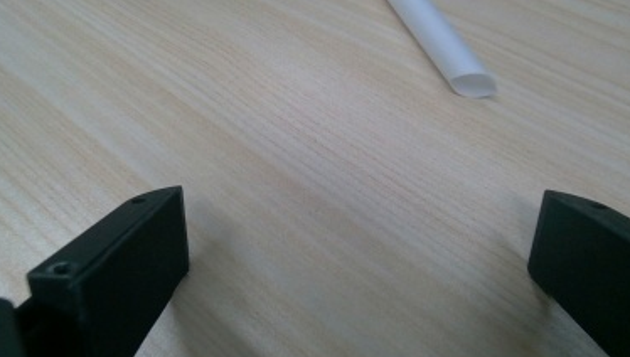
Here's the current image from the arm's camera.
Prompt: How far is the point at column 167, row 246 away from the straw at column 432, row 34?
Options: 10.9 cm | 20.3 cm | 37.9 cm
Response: 10.9 cm

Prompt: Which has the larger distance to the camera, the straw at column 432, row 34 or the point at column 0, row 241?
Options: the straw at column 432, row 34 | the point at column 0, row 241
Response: the straw at column 432, row 34

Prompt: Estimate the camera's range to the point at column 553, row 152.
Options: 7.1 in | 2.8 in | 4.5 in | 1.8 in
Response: 4.5 in

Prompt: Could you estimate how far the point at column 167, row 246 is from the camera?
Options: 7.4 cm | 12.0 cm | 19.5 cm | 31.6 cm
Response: 7.4 cm

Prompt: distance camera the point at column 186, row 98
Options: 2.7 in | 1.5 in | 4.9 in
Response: 4.9 in

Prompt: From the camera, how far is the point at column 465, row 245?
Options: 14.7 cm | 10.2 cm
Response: 10.2 cm

